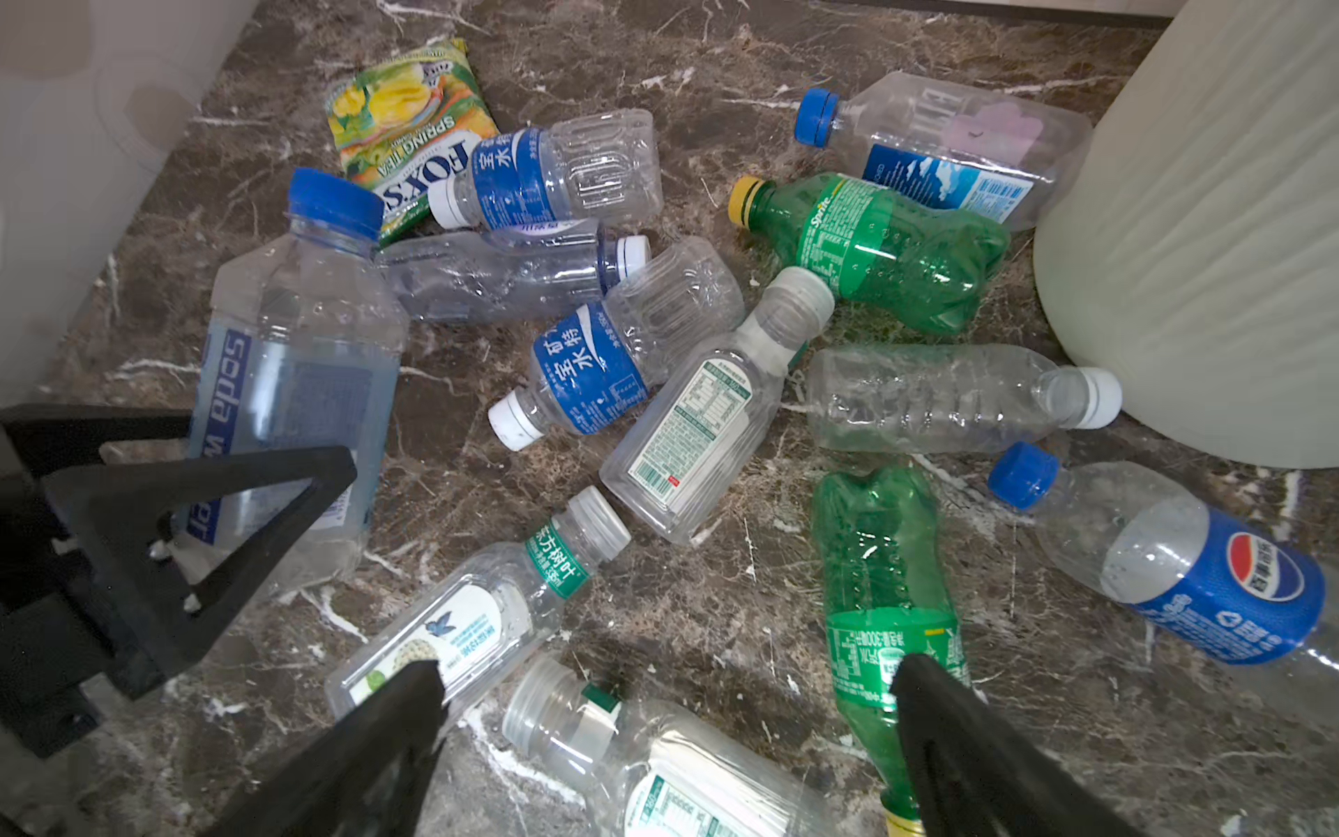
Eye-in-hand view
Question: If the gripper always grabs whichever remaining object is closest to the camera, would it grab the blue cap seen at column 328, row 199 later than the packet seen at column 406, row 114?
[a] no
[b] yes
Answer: [a] no

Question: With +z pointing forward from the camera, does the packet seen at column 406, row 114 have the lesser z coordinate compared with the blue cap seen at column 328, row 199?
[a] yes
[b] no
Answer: [b] no

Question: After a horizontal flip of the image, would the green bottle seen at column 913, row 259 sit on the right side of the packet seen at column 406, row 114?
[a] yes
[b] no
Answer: [b] no

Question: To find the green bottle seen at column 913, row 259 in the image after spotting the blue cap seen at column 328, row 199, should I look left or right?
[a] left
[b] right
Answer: [b] right

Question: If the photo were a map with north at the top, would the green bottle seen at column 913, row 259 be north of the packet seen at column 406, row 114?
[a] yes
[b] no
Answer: [b] no

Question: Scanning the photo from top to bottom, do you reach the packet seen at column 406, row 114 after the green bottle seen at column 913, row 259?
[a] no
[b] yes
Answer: [a] no

